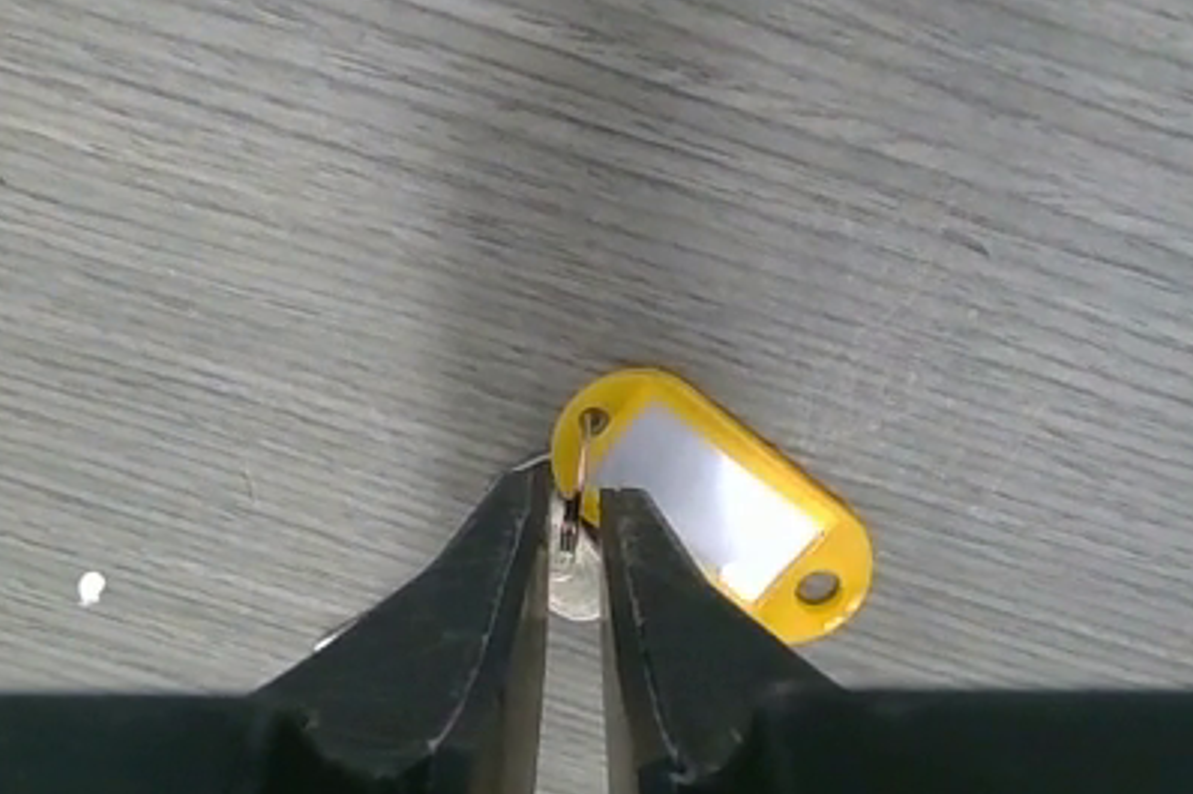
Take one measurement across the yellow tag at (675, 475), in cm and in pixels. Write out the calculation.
True span ~ 4.7 cm
Edges: (568, 410), (868, 592)
Span in the image = sqrt((868 - 568)**2 + (592 - 410)**2) = 351 px
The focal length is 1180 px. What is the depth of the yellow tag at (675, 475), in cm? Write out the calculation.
Distance = focal length * true span / span in the image = 1180 * 4.7 / 351 = 15.8 cm
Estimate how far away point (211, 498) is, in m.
0.159
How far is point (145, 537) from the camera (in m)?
0.161
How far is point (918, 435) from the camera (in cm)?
15.2
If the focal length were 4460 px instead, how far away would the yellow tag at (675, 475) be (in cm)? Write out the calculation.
Distance = focal length * true span / span in the image = 4460 * 4.7 / 351 = 59.7 cm
